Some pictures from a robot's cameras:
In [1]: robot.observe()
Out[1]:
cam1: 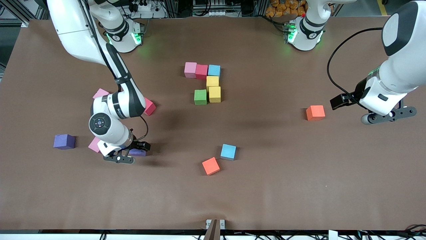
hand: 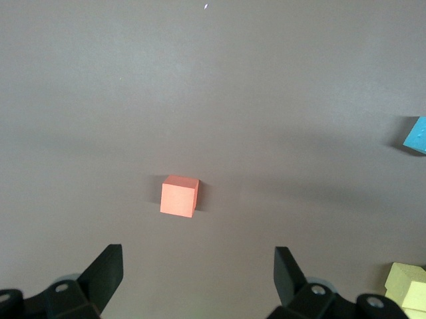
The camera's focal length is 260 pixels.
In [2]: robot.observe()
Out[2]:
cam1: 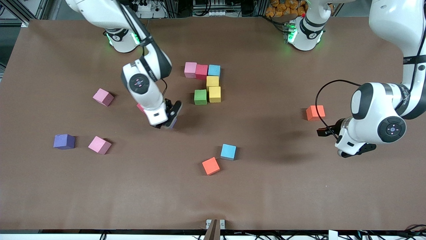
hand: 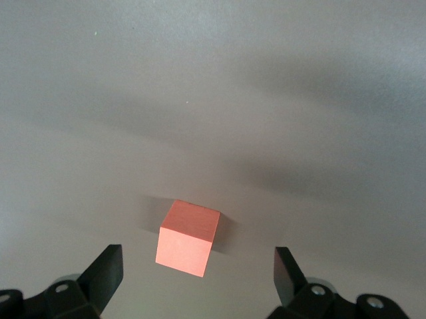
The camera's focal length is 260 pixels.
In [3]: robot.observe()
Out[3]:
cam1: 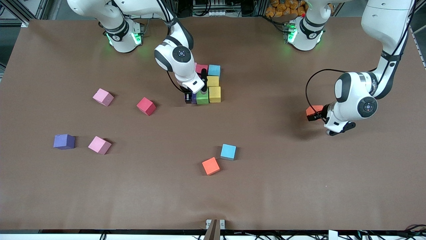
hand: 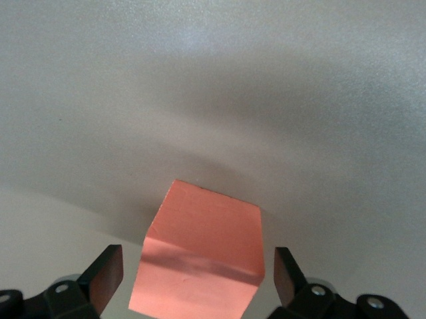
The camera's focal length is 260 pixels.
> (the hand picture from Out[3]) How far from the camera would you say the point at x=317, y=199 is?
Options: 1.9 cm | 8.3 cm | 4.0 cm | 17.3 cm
17.3 cm
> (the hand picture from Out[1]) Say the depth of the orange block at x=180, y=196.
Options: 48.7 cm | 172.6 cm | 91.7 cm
48.7 cm
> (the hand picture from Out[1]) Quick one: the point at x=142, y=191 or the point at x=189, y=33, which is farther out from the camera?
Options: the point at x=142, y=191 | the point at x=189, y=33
the point at x=142, y=191
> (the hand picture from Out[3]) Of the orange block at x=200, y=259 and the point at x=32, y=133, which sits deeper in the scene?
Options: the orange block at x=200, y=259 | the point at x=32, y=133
the point at x=32, y=133
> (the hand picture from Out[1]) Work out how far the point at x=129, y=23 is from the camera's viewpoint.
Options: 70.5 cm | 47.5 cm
47.5 cm
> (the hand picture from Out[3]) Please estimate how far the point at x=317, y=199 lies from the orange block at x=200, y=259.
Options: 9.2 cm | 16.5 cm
9.2 cm
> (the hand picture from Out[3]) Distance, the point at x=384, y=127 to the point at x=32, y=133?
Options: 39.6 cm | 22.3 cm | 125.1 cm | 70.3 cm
22.3 cm
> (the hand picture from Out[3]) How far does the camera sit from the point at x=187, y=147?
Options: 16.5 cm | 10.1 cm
16.5 cm
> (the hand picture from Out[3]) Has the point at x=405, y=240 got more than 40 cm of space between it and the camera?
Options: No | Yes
No
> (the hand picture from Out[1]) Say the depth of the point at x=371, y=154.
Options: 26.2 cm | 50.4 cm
50.4 cm
